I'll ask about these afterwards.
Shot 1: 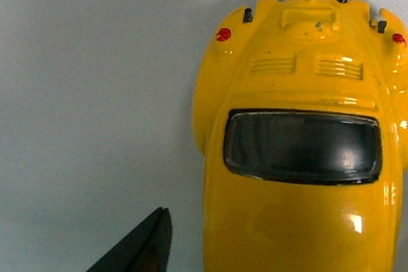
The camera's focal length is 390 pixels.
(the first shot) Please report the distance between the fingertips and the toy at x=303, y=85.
0.043 m
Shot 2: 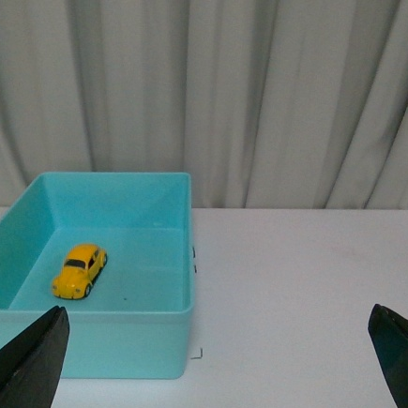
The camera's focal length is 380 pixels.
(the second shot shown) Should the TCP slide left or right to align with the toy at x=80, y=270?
left
